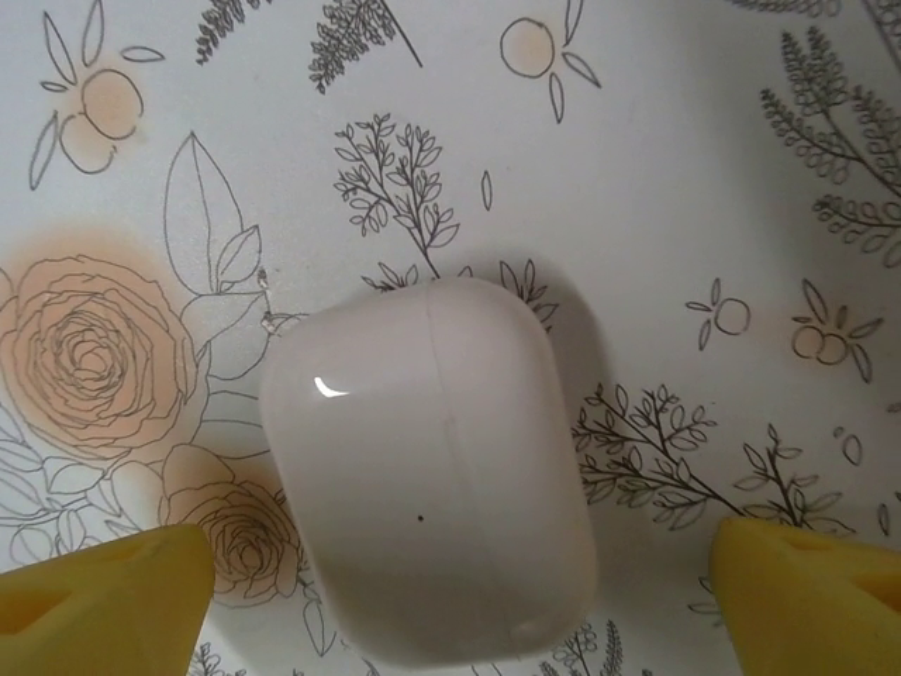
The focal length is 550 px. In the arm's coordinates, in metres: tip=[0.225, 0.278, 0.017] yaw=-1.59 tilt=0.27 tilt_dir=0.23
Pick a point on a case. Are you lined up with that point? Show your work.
Case: at (424, 480)
Going straight down, the gripper lands at: (461, 547)
Error right in the picture ≈ -0.003 m
Error up in the picture ≈ 0.018 m
Picture right, in the arm's axes = (cos(yaw), sin(yaw)) = (cos(-1.59), sin(-1.59)) = (-0.019, -1.000)
Picture up, in the arm's axes = (-sin(yaw), cos(yaw)) = (1.000, -0.019)
Move = error right × picture right + error up × picture up = -0.003 × (-0.019, -1.000) + 0.018 × (1.000, -0.019) = (0.018, 0.003) m
Goal = tip + move = (0.225, 0.278) + (0.018, 0.003) = (0.243, 0.281) m
Distance to move = √(0.018² + 0.003²) = 0.018 m
Lined up (within 0.02 m)? 0.018 < 0.02, so yes
